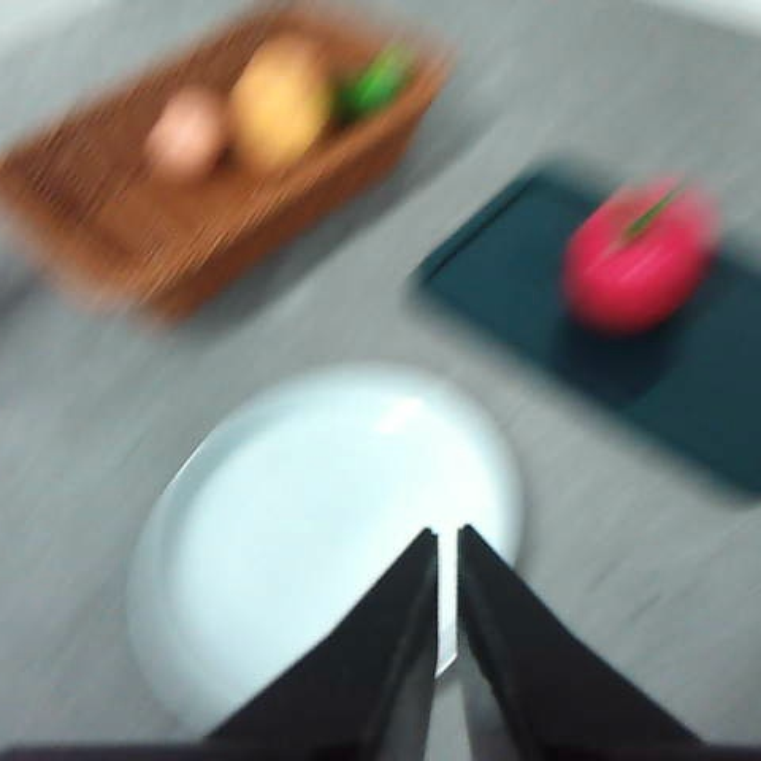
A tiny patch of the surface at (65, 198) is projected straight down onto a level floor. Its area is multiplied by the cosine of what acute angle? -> about 79°
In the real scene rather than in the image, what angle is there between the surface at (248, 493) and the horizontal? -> about 3°
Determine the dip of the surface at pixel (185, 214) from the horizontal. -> about 2°
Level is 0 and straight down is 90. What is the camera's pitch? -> about 52°
